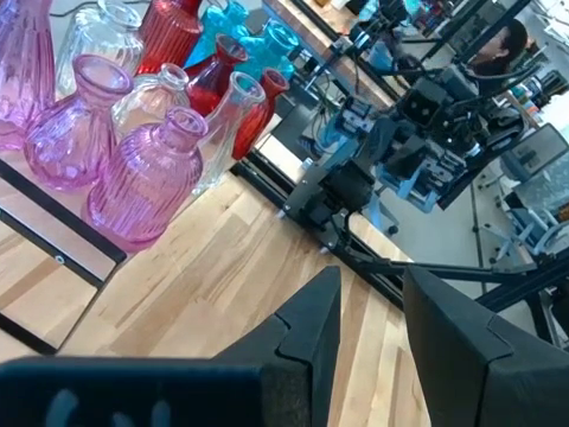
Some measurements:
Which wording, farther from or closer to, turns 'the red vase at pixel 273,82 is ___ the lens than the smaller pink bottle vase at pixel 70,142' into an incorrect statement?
Closer to.
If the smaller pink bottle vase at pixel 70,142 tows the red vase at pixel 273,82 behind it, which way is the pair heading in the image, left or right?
Left.
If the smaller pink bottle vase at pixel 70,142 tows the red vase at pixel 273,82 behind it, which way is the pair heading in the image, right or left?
Left.
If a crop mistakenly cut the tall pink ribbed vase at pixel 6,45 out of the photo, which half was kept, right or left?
Right.
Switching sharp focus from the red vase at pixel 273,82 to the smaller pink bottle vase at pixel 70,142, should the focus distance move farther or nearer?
Nearer.
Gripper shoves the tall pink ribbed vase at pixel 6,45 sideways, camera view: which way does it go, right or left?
Left.
